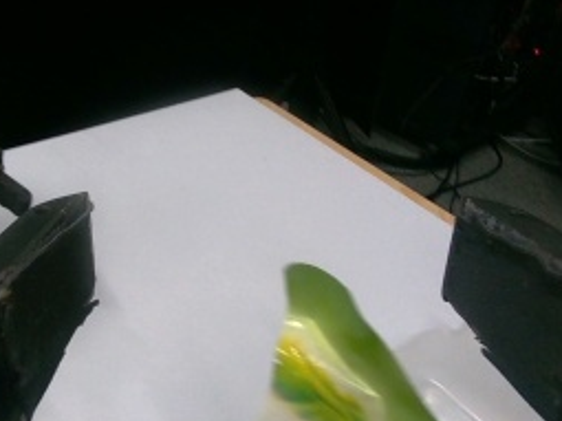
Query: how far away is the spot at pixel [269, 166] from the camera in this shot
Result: The camera is 61.9 cm from the spot at pixel [269, 166].
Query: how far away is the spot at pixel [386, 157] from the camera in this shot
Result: The camera is 176.9 cm from the spot at pixel [386, 157].
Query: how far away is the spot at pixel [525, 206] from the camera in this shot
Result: The camera is 169.6 cm from the spot at pixel [525, 206].
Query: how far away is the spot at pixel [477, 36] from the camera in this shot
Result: The camera is 155.2 cm from the spot at pixel [477, 36].
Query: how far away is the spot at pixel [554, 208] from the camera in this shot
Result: The camera is 169.9 cm from the spot at pixel [554, 208].
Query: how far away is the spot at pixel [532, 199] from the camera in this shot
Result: The camera is 172.8 cm from the spot at pixel [532, 199].
